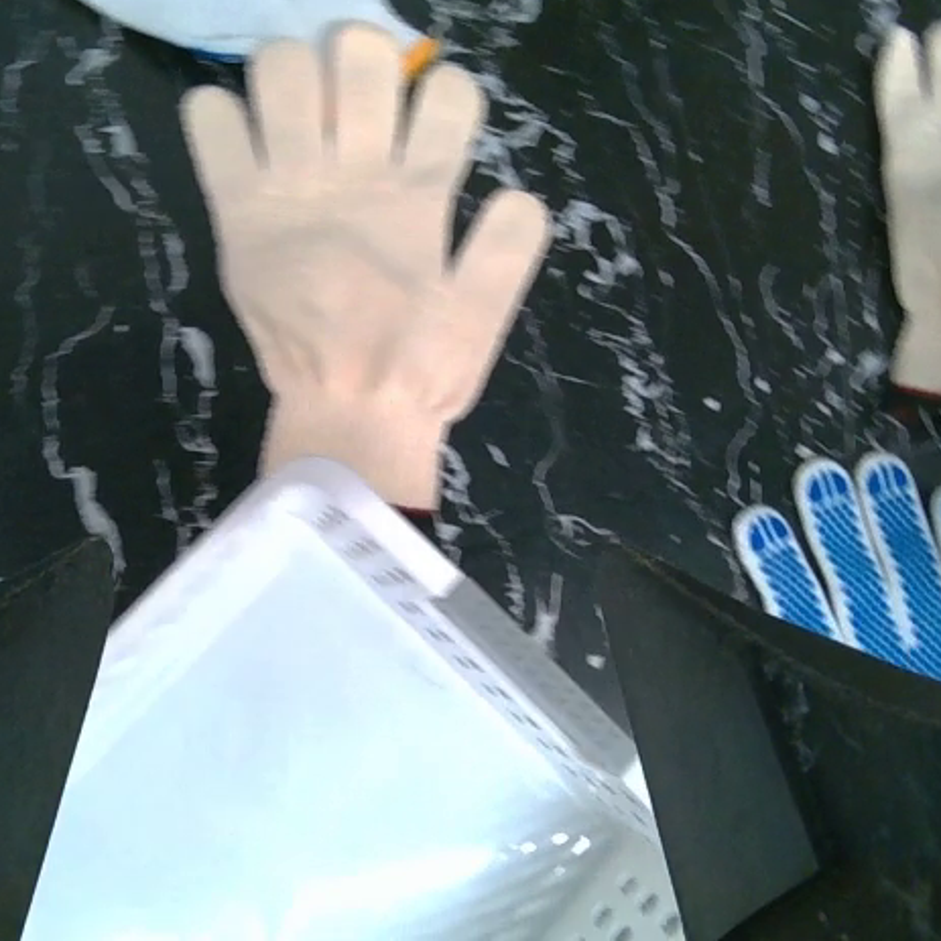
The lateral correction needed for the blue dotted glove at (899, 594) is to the right.
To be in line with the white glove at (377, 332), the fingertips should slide 7 millimeters right.
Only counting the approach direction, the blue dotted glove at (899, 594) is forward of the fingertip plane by 99 millimeters.
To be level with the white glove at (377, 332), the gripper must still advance 173 millimeters.
